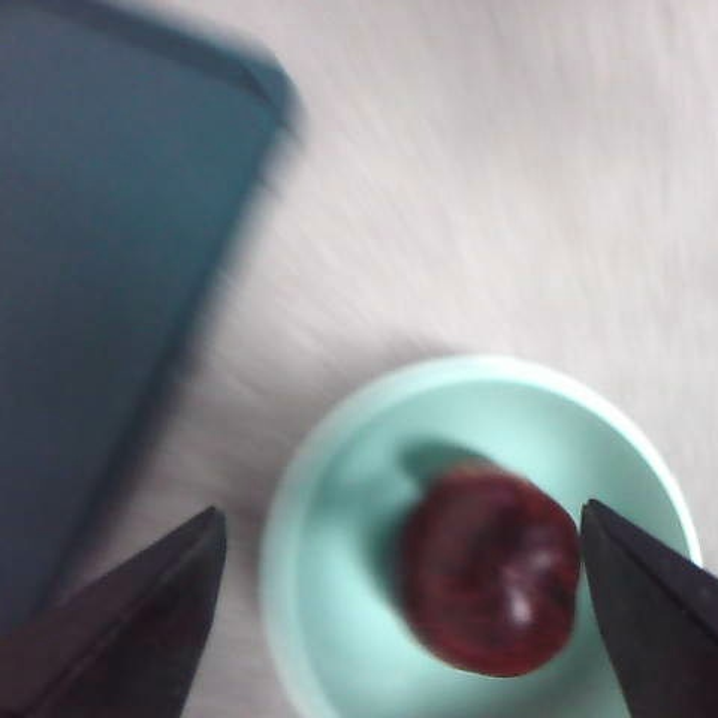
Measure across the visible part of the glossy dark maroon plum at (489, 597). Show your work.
True size ≈ 5.9 cm
Endpoints: (489, 464), (489, 673)
Size in pixels = 673 − 464 = 209 px
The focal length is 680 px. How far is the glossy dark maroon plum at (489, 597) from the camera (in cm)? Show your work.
Depth = focal length × true size / size in pixels = 680 × 5.9 / 209 = 19.2 cm
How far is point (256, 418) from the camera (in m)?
0.26
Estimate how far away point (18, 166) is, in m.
0.28
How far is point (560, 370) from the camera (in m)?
0.26
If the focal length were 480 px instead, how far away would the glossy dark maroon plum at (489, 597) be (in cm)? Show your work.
Depth = focal length × true size / size in pixels = 480 × 5.9 / 209 = 13.6 cm
